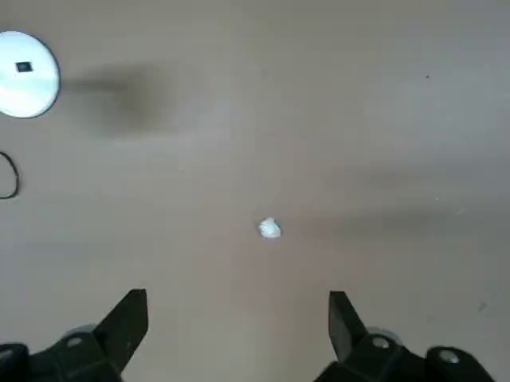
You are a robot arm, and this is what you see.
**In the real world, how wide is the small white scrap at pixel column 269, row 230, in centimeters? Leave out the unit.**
3.9

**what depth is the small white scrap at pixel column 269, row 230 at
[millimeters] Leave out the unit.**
522

